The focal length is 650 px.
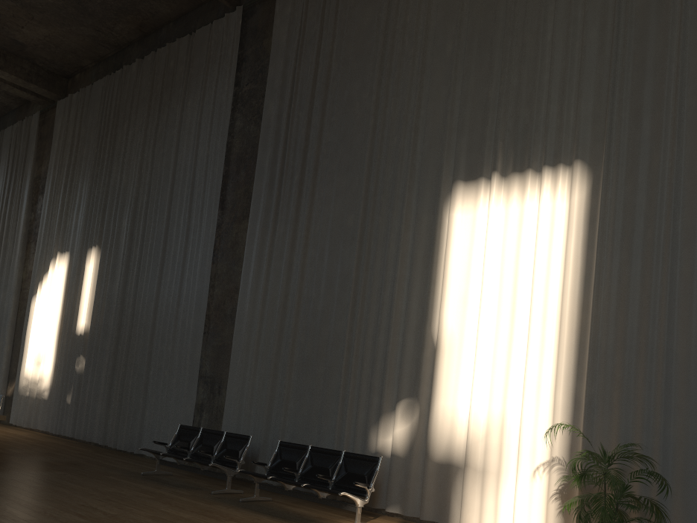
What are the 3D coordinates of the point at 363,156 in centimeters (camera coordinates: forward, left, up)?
(1007, -22, 153)

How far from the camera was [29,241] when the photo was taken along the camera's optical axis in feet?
59.2

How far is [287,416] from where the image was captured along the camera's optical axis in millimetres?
9825

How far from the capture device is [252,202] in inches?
456

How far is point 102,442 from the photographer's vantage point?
42.9ft

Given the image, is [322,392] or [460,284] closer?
[460,284]

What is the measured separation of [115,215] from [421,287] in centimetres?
867

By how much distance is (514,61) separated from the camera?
873 centimetres

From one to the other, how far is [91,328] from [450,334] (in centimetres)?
926

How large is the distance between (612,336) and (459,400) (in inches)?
76.7

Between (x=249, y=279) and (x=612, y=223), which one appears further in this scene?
(x=249, y=279)

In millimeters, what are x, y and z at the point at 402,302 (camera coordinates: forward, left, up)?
(8960, -737, -565)

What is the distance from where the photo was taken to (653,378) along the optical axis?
655 cm

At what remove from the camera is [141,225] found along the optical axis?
45.8 ft

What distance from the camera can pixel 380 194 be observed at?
9.61 m

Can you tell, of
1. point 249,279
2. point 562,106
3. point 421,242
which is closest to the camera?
point 562,106

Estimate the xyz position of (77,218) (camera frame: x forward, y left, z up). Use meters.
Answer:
(15.98, 6.53, 1.02)

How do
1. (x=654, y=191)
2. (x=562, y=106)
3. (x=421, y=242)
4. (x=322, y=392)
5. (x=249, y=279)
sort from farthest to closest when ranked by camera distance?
(x=249, y=279)
(x=322, y=392)
(x=421, y=242)
(x=562, y=106)
(x=654, y=191)

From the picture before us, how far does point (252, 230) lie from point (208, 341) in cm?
220

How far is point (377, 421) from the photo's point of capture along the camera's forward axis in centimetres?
867

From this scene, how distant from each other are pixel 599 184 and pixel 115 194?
10972mm

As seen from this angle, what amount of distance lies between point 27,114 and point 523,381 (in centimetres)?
1784

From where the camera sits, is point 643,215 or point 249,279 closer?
point 643,215
